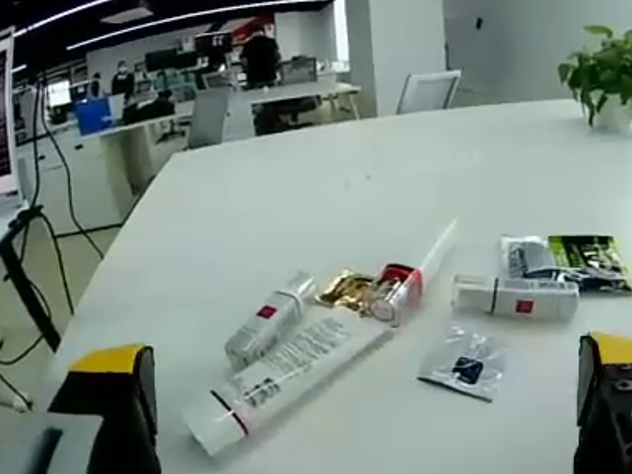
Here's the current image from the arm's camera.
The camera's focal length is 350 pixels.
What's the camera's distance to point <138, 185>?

It's roughly 2.69 metres from the lens.

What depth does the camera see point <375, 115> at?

2.82 metres from the camera.

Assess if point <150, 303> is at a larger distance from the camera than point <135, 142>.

no

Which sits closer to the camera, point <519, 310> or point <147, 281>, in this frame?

Point <519, 310> sits closer.

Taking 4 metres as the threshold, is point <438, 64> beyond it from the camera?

no

